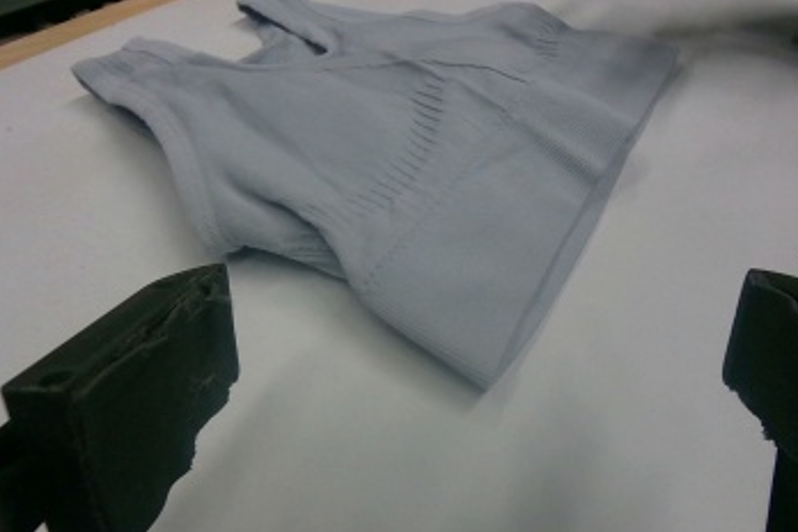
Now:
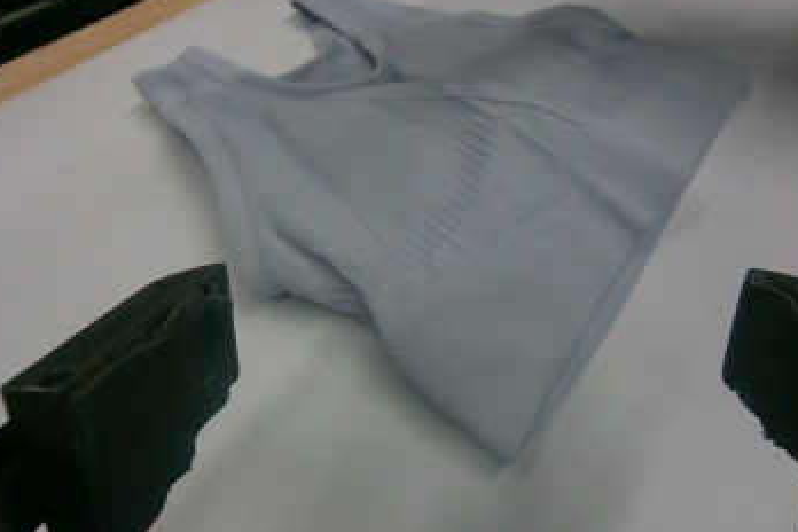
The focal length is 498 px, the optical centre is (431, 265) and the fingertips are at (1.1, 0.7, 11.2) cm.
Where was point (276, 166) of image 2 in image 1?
[229, 127]
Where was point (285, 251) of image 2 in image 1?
[241, 201]
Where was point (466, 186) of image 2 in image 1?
[423, 140]
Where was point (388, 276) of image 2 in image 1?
[350, 217]
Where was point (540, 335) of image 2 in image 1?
[507, 271]
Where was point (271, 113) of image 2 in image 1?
[222, 82]
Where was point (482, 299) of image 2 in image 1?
[447, 237]
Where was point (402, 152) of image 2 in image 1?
[357, 112]
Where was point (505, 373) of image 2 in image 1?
[476, 304]
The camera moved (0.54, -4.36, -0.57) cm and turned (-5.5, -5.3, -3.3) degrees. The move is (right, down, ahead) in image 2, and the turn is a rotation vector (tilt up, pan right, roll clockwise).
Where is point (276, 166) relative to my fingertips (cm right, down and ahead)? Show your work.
Match in image 1: (229, 127)
Lens distortion: small
With the camera's turn undone = (229, 127) rotated by (5.5, 5.3, 3.3) degrees = (285, 69)
Parallax in y = 69 - 166 = -97 px
Pixels from centre = 69 - 265 = -196 px
Depth = (focal length * move down - pixels from centre * move ahead) / parallax = (498 * (-4.36) - (-196) * (-0.57)) / (-97) = (-2171.28 - 111.72) / (-97) = -2283 / (-97) = 23.5 cm
Right of the camera = (x - centre x) * depth / focal length = (276 - 431) * 23.5 / 498 = -7.3 cm
Down from the camera = (y - centre y) * depth / focal length = (166 - 265) * 23.5 / 498 = -4.7 cm
From the fingertips = (right, down, depth) - fingertips = (-7.3, -4.7, 23.5) - (1.1, 0.7, 11.2) = (-8.4, -5.4, 12.3) cm
Is that point where the fingertips would close? no
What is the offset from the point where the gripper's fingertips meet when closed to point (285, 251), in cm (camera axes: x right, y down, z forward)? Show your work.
Match in image 1: (241, 201)
Lens distortion: small
With the camera's turn undone = (241, 201) rotated by (5.5, 5.3, 3.3) degrees = (295, 145)
Parallax in y = 145 - 251 = -106 px
Pixels from centre = 145 - 265 = -120 px
Depth = (focal length * move down - pixels from centre * move ahead) / parallax = (498 * (-4.36) - (-120) * (-0.57)) / (-106) = (-2171.28 - 68.4) / (-106) = -2239.68 / (-106) = 21.1 cm
Right of the camera = (x - centre x) * depth / focal length = (285 - 431) * 21.1 / 498 = -6.2 cm
Down from the camera = (y - centre y) * depth / focal length = (251 - 265) * 21.1 / 498 = -0.6 cm
From the fingertips = (right, down, depth) - fingertips = (-6.2, -0.6, 21.1) - (1.1, 0.7, 11.2) = (-7.3, -1.3, 9.9) cm
Is that point where the fingertips would close? no
